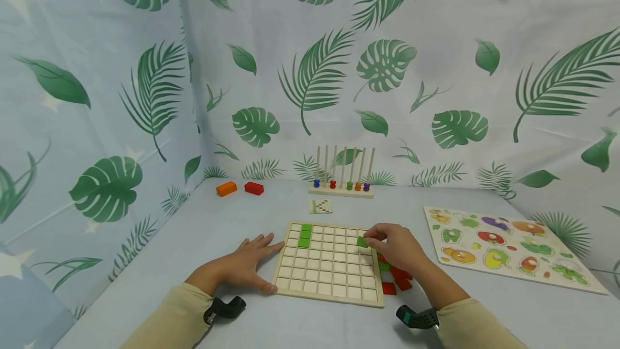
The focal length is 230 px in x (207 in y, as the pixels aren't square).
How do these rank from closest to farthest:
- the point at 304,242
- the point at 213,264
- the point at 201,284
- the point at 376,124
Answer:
1. the point at 201,284
2. the point at 213,264
3. the point at 304,242
4. the point at 376,124

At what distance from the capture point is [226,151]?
79.2 cm

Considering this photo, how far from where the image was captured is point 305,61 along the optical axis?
1.977 feet

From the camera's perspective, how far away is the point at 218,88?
659 millimetres

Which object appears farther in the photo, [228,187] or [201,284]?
[228,187]

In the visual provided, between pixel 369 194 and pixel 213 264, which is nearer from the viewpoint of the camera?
pixel 213 264

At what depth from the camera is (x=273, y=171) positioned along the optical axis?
2.725ft

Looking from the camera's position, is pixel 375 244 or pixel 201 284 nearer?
pixel 201 284

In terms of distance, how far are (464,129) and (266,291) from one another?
26.59 inches

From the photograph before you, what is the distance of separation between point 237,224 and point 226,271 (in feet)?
0.672

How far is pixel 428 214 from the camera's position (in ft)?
2.177

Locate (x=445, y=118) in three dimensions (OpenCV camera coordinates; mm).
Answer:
(406, -175, 654)

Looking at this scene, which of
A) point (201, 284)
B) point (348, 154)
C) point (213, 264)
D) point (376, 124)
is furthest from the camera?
point (348, 154)

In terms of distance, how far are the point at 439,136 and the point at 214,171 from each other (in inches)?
29.53

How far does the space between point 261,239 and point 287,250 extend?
0.245 feet

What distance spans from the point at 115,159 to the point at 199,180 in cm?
39.6

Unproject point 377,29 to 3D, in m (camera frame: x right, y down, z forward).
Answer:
(0.177, -0.370, 0.540)

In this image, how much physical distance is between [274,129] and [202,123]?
0.234 metres

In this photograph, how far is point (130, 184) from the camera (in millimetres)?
479

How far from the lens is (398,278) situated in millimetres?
488

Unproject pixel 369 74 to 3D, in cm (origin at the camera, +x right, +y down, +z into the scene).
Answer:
(17.5, -28.1, 59.1)

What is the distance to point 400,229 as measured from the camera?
459 mm

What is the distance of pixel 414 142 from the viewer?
69.7cm
